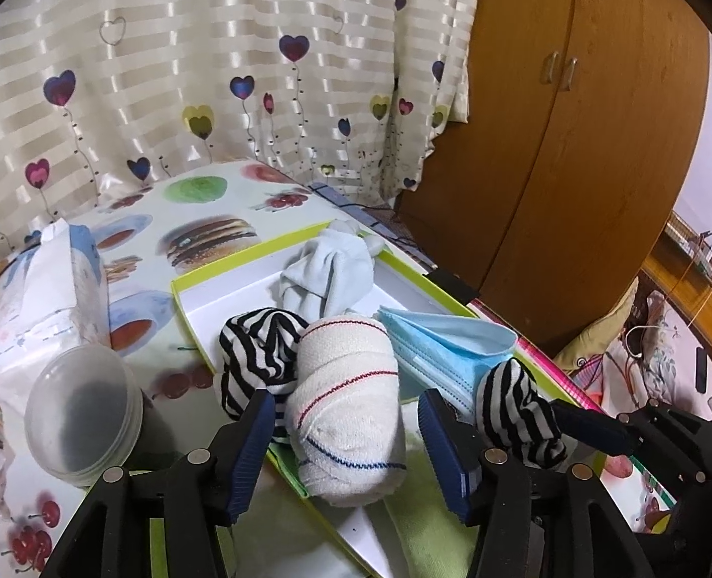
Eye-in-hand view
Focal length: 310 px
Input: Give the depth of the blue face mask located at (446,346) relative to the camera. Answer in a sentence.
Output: The distance from the camera to the blue face mask located at (446,346) is 15.9cm.
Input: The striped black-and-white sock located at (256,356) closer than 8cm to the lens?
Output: No.
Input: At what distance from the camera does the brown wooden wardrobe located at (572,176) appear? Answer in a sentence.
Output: The brown wooden wardrobe located at (572,176) appears at a camera distance of 61.5cm.
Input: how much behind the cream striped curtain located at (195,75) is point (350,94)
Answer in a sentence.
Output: Along the optical axis, point (350,94) is offset behind the cream striped curtain located at (195,75) by 25.7cm.
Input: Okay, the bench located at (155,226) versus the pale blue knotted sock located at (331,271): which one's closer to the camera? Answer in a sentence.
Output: For the bench located at (155,226) versus the pale blue knotted sock located at (331,271), closer to the camera is the pale blue knotted sock.
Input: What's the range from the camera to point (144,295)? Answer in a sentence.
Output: The image puts point (144,295) at a depth of 21.6cm.
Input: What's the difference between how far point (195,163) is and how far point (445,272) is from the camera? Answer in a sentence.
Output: How much farther point (195,163) is than point (445,272) from the camera: 20.8cm.
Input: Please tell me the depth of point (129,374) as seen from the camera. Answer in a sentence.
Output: The camera is separated from point (129,374) by 10.4cm.
